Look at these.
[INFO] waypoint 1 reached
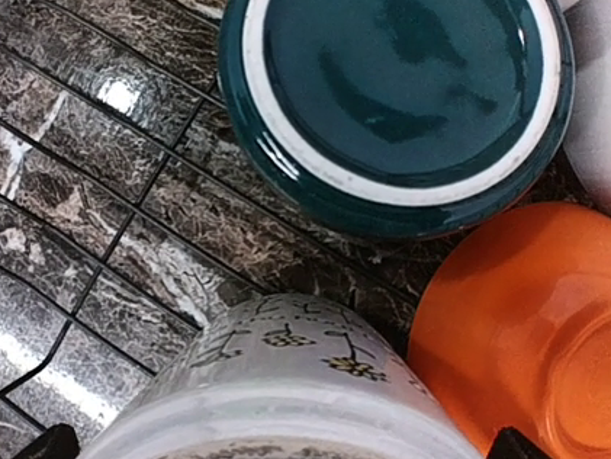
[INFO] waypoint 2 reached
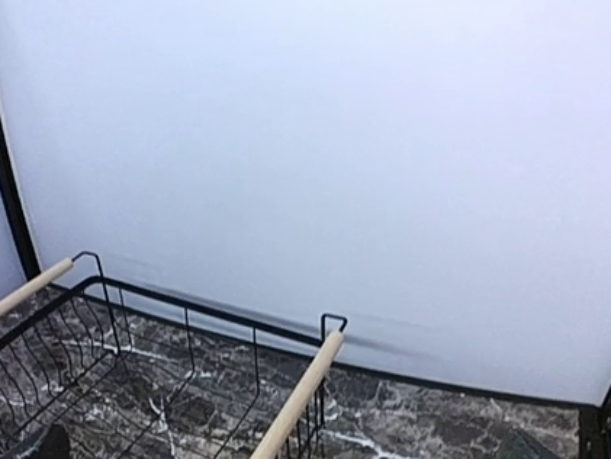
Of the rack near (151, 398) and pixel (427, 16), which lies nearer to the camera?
pixel (427, 16)
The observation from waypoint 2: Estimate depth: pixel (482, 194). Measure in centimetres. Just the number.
61.2
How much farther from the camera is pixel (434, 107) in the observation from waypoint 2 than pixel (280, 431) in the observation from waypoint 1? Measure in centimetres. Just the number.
51.8
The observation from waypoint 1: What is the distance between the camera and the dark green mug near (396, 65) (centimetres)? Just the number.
9.9
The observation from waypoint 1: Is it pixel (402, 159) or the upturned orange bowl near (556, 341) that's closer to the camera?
pixel (402, 159)
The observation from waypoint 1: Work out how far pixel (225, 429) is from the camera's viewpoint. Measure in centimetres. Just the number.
6.9
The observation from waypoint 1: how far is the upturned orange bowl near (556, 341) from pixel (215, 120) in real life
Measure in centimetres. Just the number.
15.6
